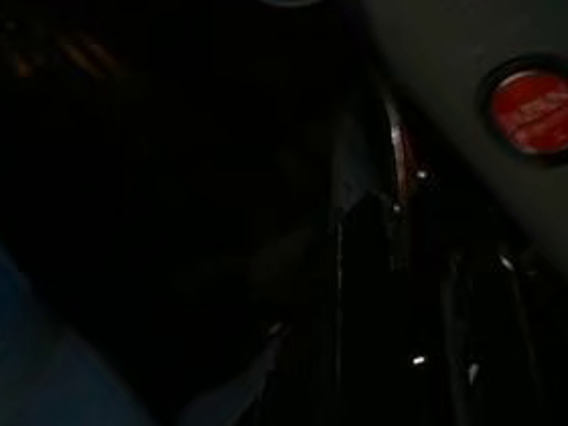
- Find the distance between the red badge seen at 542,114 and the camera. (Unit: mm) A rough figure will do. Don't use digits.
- three hundred fourteen millimetres
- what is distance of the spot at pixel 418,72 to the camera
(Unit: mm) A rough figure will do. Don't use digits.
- three hundred twenty-nine millimetres
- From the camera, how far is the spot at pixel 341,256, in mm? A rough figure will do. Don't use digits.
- eighty-nine millimetres
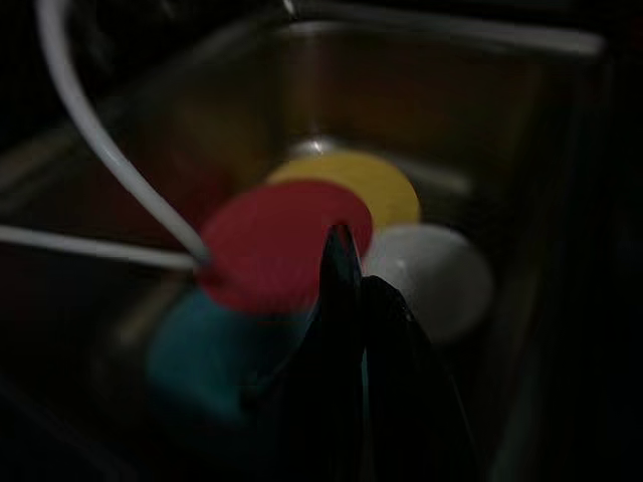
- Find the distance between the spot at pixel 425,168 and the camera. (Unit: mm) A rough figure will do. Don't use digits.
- five hundred fifty-six millimetres
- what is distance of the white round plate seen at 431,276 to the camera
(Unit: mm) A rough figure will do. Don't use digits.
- four hundred twenty-four millimetres
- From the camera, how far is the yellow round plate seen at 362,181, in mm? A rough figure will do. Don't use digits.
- five hundred fifty-two millimetres
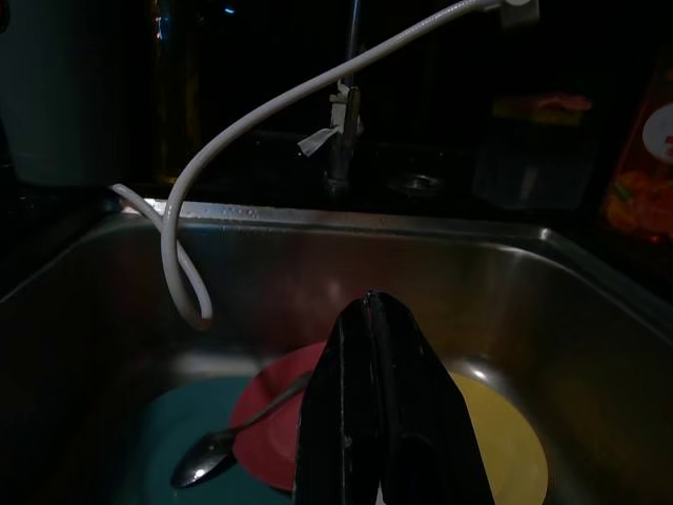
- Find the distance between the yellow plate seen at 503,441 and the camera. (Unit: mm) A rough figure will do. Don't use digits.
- four hundred forty-six millimetres
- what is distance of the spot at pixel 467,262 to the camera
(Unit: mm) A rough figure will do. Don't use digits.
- four hundred ninety-eight millimetres
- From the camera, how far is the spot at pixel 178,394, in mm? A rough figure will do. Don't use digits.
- four hundred seventy-three millimetres
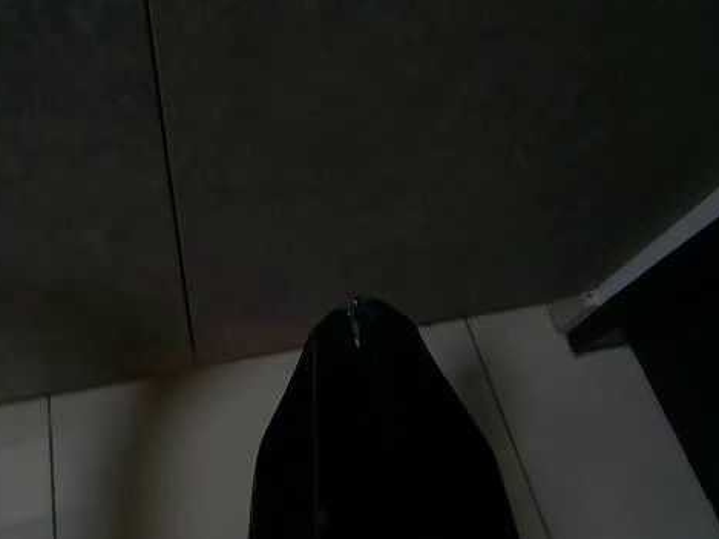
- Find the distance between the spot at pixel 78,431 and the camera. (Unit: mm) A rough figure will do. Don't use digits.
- seven hundred sixty millimetres
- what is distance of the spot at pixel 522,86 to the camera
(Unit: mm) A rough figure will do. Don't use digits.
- four hundred five millimetres
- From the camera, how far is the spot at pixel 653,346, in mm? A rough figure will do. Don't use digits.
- nine hundred eight millimetres
